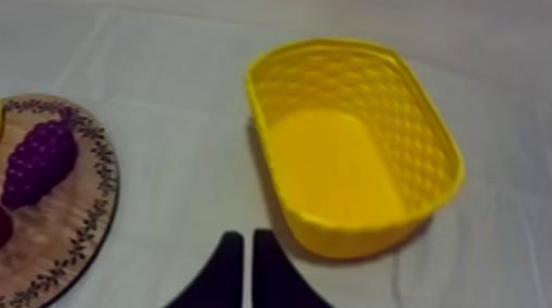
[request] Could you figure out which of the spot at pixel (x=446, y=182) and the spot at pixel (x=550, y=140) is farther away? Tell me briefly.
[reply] The spot at pixel (x=550, y=140) sits farther back.
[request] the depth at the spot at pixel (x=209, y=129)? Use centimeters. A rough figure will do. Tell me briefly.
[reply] Around 50cm.
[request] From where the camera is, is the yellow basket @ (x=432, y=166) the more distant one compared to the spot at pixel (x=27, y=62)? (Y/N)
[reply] N
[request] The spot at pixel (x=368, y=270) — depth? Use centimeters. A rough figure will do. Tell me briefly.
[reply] I'd estimate 41cm.
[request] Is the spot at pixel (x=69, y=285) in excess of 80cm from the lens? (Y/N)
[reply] N
